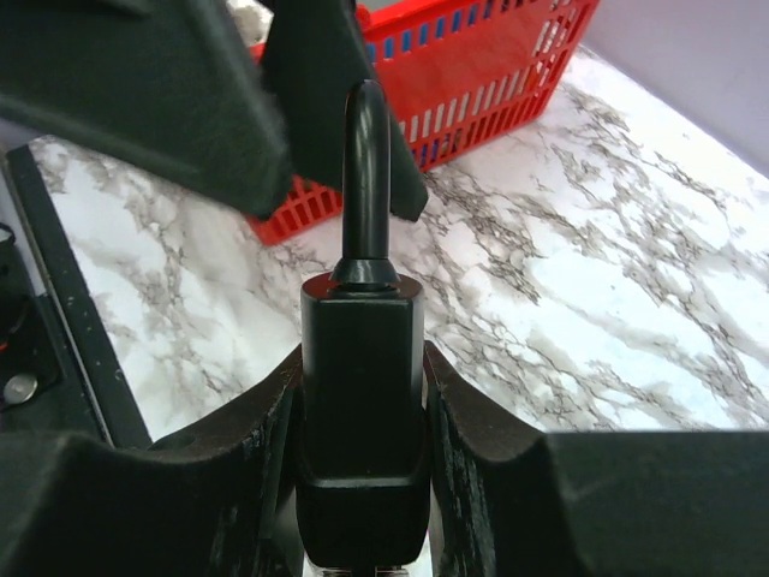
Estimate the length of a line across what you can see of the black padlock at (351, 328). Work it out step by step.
Physical size ≈ 2.5 cm
Edge pixels: (303, 330), (423, 327)
Size in pixels = sqrt((423 - 303)^2 + (330 - 327)^2) = 120 px
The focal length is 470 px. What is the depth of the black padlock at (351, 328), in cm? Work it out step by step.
Depth = focal length * physical size / size in pixels = 470 * 2.5 / 120 = 9.8 cm
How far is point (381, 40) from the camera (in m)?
0.339
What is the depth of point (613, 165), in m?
0.555
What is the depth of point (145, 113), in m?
0.074
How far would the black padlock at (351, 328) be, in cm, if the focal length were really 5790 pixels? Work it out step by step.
Depth = focal length * physical size / size in pixels = 5790 * 2.5 / 120 = 120.6 cm
